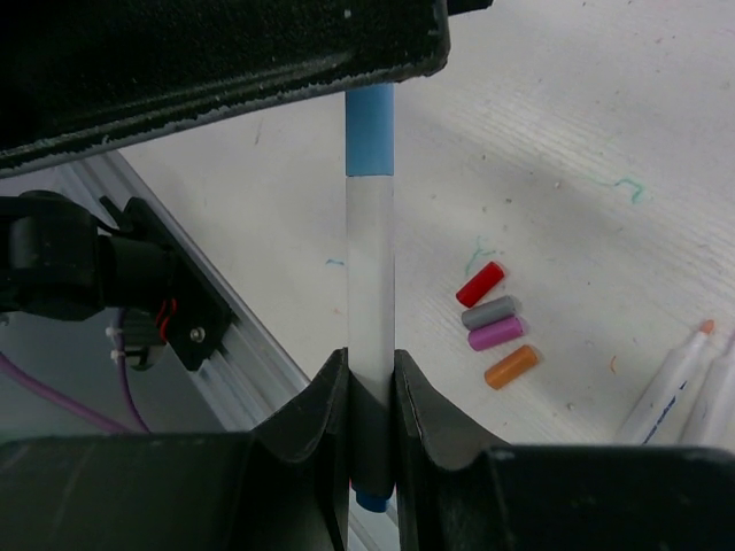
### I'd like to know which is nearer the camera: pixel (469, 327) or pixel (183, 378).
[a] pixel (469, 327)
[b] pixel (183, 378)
[a] pixel (469, 327)

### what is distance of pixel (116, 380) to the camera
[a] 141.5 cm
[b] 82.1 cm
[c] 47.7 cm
[c] 47.7 cm

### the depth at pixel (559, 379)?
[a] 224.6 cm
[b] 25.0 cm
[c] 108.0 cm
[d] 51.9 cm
[b] 25.0 cm

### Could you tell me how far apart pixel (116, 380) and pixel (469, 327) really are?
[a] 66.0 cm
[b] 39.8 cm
[b] 39.8 cm

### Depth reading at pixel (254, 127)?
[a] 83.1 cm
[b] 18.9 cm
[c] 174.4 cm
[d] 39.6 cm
[d] 39.6 cm

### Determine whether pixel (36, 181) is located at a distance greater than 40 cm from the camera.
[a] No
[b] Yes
[b] Yes

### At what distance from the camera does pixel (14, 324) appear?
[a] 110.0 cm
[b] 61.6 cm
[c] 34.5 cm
[b] 61.6 cm

